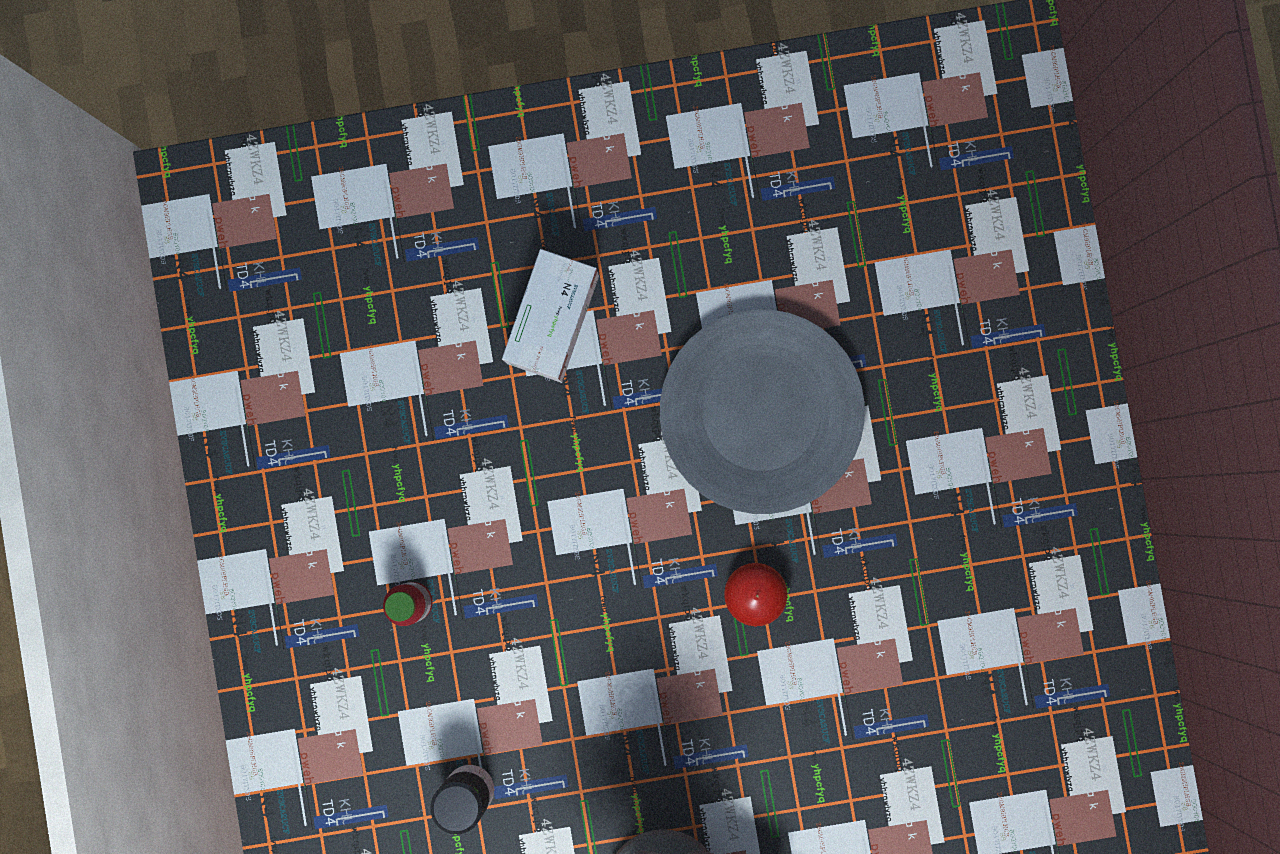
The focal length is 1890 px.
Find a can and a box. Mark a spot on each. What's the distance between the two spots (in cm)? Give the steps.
Can: at (462, 799), depth ≈ 190.7 cm
Box: at (551, 315), depth ≈ 198.7 cm
Difference across the image ≈ 50.2 cm
Depth difference = 198.7 − 190.7 = 8.0 cm
Straight-line distance = √(difference across the image² + depth difference²) = √(50.2² + 8.0²) = 50.8 cm
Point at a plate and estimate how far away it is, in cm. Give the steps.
Pixel: (762, 411)
Edges: (660, 412), (864, 412)
Span in the image = 864 − 660 = 204 px
Physical span ≈ 21.9 cm
Depth = focal length × physical span / span in the image = 1890 × 21.9 / 204 = 202.9 cm
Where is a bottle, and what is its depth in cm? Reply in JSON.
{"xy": [407, 603], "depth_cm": 195.1}
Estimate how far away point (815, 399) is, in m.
2.047
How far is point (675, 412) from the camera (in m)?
2.037
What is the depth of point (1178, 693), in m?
2.031
